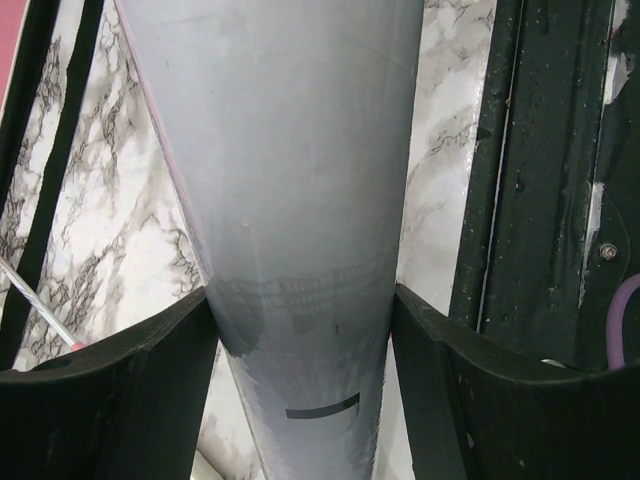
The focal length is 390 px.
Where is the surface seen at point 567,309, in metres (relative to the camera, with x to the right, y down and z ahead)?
(0.175, 0.046, 0.277)

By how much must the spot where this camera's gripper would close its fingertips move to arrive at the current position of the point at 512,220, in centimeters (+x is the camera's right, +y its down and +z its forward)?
(14.8, -3.7, 14.1)

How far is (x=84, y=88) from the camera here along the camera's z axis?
347mm

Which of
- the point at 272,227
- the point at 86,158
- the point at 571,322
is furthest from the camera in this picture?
the point at 86,158

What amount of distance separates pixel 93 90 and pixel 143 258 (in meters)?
0.160

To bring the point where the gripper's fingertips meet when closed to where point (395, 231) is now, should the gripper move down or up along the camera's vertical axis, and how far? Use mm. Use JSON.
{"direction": "up", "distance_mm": 22}

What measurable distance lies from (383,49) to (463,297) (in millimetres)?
248

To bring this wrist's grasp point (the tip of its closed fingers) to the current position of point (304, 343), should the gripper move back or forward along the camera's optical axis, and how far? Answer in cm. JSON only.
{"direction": "back", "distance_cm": 3.9}

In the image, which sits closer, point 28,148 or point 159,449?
point 159,449

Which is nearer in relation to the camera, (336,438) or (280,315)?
(280,315)

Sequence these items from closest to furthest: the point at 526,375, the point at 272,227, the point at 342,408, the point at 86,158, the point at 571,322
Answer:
1. the point at 526,375
2. the point at 272,227
3. the point at 342,408
4. the point at 571,322
5. the point at 86,158

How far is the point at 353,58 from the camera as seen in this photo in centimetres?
7.3

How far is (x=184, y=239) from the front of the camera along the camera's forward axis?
324mm

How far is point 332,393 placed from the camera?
0.413 ft

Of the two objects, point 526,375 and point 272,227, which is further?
point 272,227

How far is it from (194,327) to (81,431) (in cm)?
5.4

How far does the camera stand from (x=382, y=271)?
0.109 metres

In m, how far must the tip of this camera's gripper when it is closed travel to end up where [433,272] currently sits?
0.170

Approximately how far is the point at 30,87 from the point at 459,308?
0.418 meters

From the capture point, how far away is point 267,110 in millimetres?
74

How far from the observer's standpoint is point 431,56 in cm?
30.6

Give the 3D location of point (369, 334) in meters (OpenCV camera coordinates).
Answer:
(0.014, 0.027, 0.119)

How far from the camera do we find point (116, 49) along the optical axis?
346 mm

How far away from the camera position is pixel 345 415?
0.447 feet

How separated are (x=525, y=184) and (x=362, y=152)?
0.828 ft

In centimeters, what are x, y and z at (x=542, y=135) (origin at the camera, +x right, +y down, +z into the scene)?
(16.5, -8.2, 29.1)

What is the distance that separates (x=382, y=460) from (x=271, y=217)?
0.881 feet
